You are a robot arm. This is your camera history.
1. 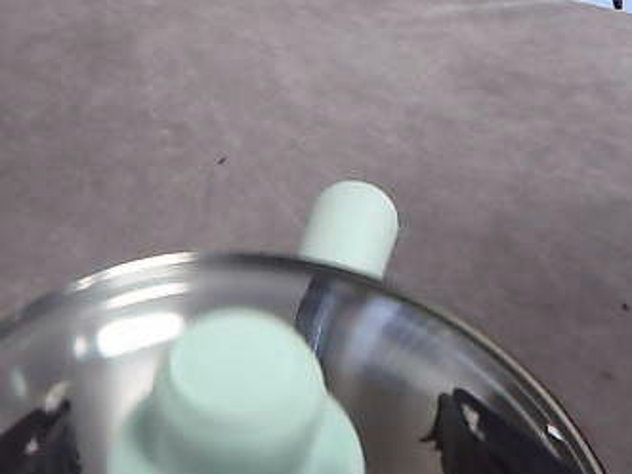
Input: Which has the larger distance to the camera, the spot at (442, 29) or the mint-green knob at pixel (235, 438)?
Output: the spot at (442, 29)
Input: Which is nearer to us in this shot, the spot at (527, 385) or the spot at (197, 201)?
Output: the spot at (527, 385)
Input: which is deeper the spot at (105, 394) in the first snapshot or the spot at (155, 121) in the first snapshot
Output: the spot at (155, 121) in the first snapshot
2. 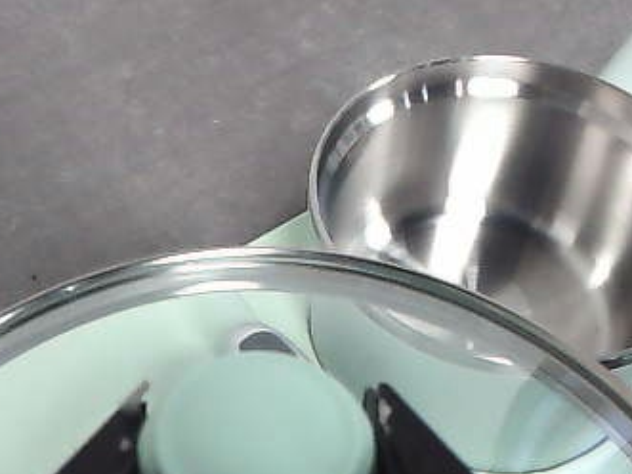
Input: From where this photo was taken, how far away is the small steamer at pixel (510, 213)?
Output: 40.7 centimeters
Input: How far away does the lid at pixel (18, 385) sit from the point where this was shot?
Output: 15.5 centimeters
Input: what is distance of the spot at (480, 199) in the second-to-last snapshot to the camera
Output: 51.8 centimeters
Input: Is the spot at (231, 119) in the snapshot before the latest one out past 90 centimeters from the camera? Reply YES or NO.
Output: NO
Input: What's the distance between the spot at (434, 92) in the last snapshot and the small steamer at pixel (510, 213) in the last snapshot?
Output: 7.1 centimeters
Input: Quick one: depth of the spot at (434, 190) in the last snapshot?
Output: 40.2 centimeters
